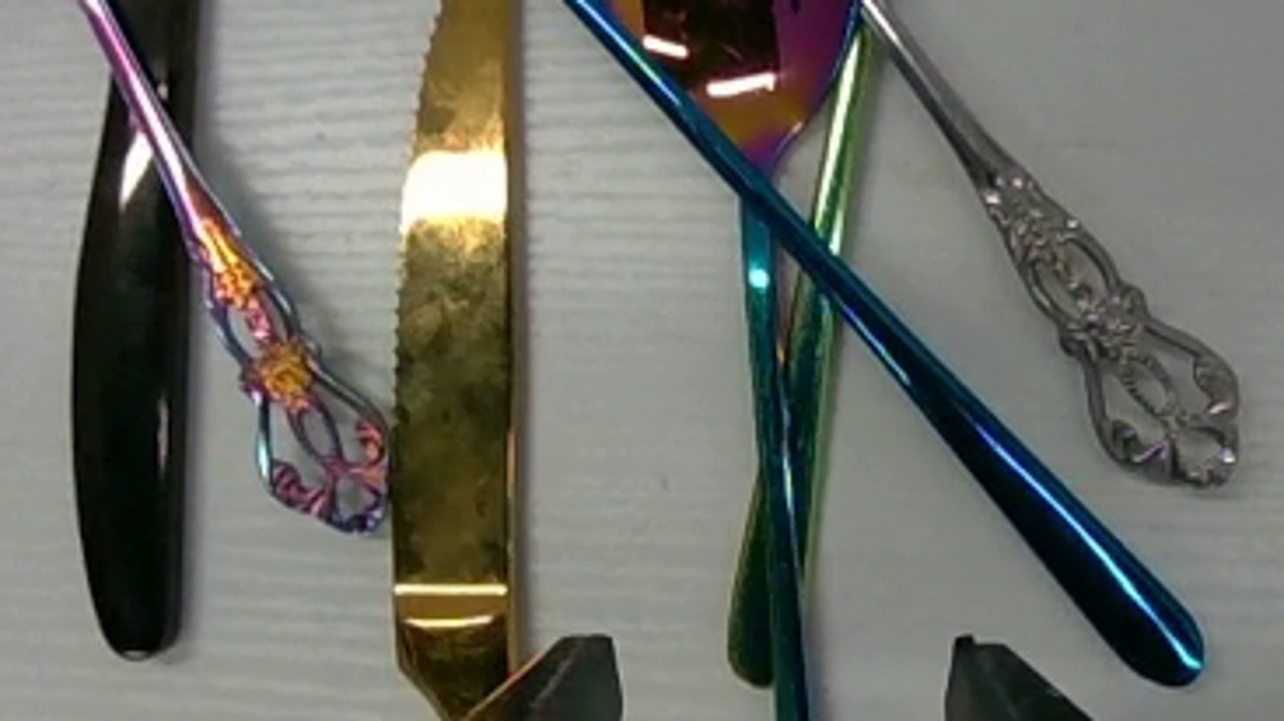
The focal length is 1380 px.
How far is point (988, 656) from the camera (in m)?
0.135
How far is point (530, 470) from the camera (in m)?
0.209
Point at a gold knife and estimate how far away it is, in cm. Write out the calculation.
Pixel: (460, 309)
Edges: (395, 324), (514, 323)
Size in pixels = √((514 - 395)² + (324 - 323)²) = 119 px
Physical size ≈ 1.8 cm
Distance = focal length · physical size / size in pixels = 1380 · 1.8 / 119 = 20.9 cm
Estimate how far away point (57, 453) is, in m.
0.217
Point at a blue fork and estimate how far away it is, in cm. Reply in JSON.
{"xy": [718, 134], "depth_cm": 19.9}
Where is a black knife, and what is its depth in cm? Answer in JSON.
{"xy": [141, 169], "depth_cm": 21.0}
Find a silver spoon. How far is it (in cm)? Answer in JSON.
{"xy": [1068, 274], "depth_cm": 19.8}
